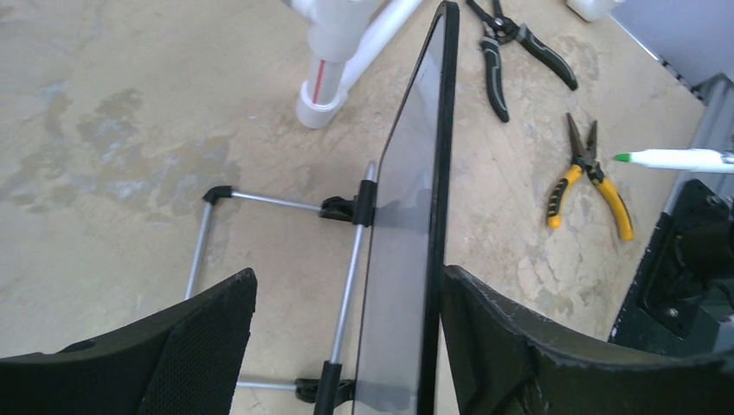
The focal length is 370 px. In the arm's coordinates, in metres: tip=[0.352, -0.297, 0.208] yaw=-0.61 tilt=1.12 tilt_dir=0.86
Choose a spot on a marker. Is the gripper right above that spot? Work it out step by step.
Marker: at (702, 160)
Spot straight below the gripper: (313, 294)
Error right in the picture ≈ 0.136 m
Error up in the picture ≈ 0.044 m
Picture right, in the arm's axes = (cos(yaw), sin(yaw)) = (cos(-0.61), sin(-0.61)) = (0.820, -0.573)
Picture up, in the arm's axes = (-sin(yaw), cos(yaw)) = (0.573, 0.820)
Move = error right × picture right + error up × picture up = 0.136 × (0.820, -0.573) + 0.044 × (0.573, 0.820) = (0.137, -0.042) m
Goal = tip + move = (0.352, -0.297) + (0.137, -0.042) = (0.489, -0.339) m
Distance to move = √(0.137² + (-0.042)²) = 0.143 m
Lined up (within 0.02 m)? 0.143 ≥ 0.02, so no
